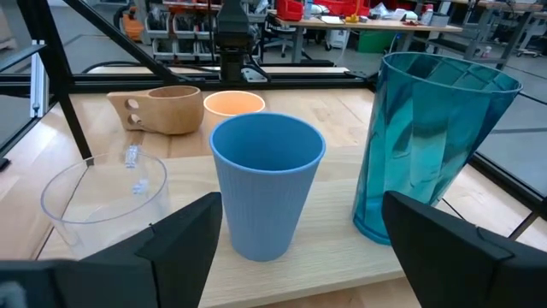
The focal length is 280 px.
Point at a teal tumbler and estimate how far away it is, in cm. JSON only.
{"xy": [443, 99], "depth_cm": 16.8}
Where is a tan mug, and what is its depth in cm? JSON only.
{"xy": [162, 110], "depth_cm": 44.0}
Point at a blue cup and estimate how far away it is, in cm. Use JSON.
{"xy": [267, 145], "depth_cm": 24.1}
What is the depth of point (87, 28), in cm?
354.3
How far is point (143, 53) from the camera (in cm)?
57.7
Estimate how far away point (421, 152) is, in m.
0.20
